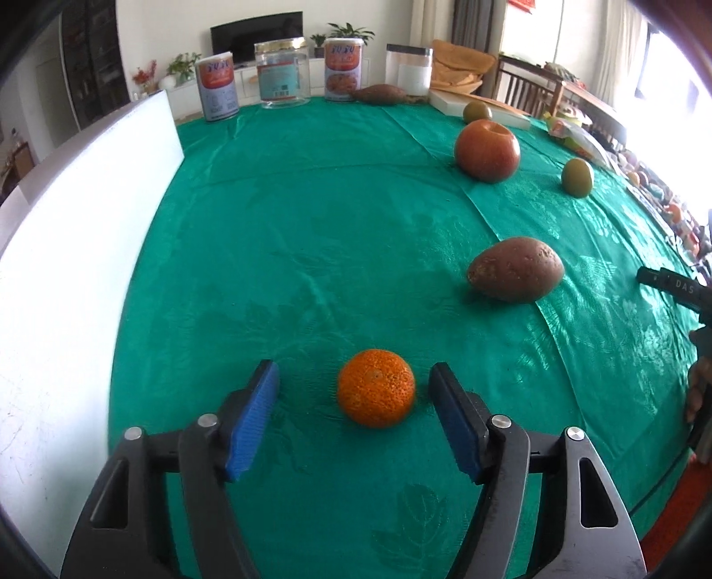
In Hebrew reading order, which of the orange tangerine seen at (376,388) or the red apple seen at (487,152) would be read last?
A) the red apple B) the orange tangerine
B
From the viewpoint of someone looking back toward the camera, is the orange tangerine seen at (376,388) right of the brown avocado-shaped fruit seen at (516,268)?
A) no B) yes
B
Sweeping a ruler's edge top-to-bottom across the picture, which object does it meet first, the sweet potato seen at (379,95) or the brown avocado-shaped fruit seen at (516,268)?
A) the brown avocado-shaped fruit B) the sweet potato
B
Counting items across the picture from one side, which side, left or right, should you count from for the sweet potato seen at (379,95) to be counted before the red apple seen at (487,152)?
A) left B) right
A
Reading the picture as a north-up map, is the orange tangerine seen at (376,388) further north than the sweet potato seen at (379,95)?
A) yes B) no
B
